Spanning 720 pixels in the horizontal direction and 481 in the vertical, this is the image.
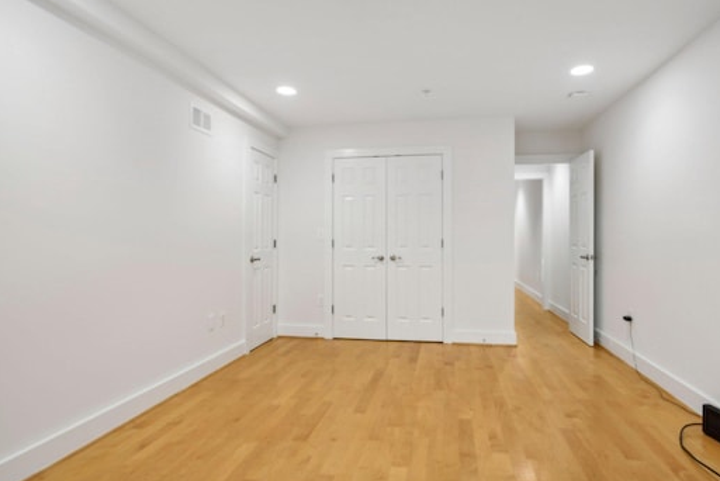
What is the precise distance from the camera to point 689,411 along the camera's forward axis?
253 centimetres

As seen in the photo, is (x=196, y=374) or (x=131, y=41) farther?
(x=196, y=374)

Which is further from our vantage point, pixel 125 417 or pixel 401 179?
pixel 401 179

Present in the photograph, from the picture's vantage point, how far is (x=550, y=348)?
4.13 metres

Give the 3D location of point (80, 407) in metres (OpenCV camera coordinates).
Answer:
(-1.58, 0.95, 2.30)

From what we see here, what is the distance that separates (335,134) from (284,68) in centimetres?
162

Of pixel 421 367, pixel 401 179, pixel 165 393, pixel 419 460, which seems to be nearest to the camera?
pixel 419 460

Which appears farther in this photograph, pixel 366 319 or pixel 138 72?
pixel 366 319

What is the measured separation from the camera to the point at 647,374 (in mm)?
3139

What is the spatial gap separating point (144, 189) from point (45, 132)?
688mm

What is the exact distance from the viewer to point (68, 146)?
7.26 feet

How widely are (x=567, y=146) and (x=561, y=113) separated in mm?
873

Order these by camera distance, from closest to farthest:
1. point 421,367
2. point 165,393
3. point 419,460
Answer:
point 419,460 → point 165,393 → point 421,367

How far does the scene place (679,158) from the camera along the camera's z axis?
270 centimetres

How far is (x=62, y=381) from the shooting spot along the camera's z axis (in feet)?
7.18

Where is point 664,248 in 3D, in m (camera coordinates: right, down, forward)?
(2.40, 0.06, 2.89)

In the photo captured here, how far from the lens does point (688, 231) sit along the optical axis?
2.59 metres

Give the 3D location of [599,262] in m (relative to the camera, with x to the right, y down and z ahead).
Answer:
(2.69, 0.24, 4.15)

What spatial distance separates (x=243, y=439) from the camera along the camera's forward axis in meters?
2.37

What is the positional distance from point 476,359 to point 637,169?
2.33 metres

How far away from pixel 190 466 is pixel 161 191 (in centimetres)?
183

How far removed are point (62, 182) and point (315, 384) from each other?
2.24 metres

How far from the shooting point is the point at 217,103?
3562mm
